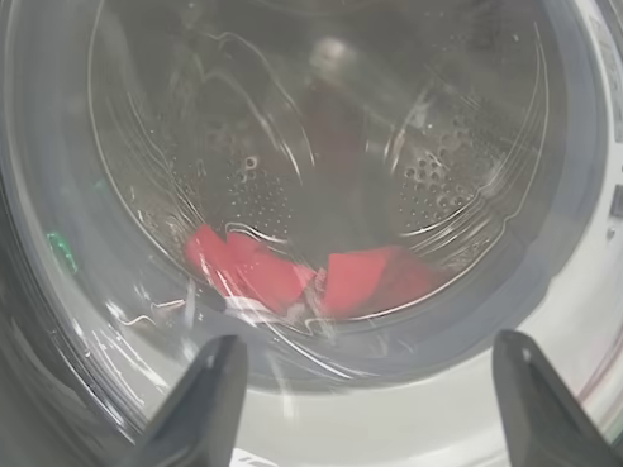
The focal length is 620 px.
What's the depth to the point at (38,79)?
~12.6 in
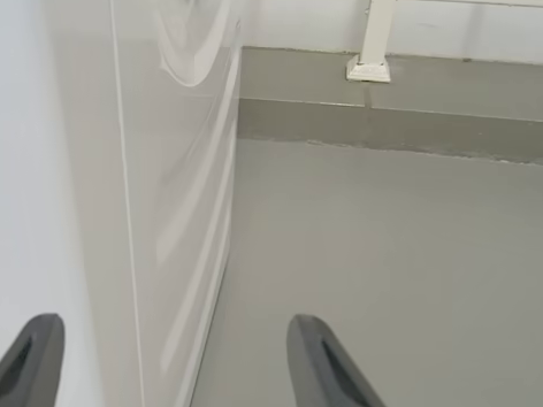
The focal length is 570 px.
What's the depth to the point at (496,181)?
~35.0 in
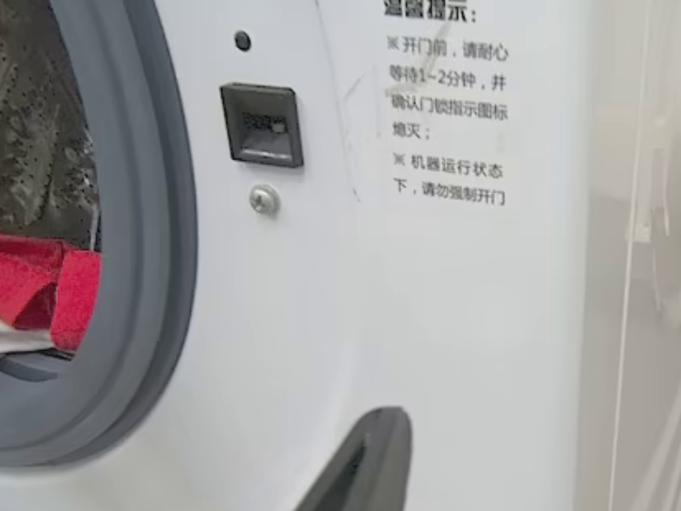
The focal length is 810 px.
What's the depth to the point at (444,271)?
~7.9 in
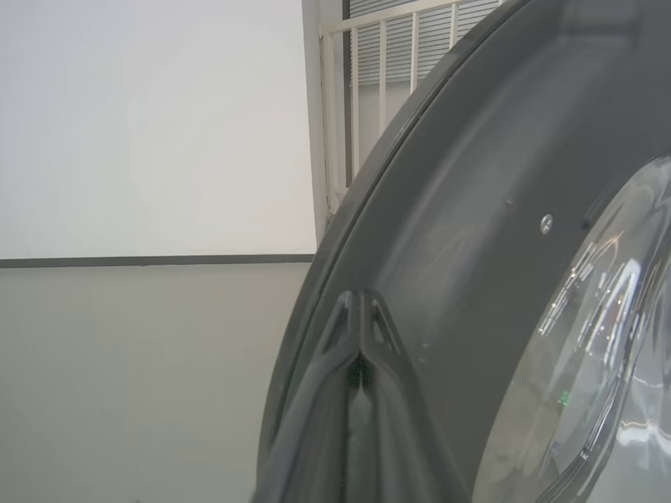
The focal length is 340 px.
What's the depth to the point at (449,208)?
~4.1 in
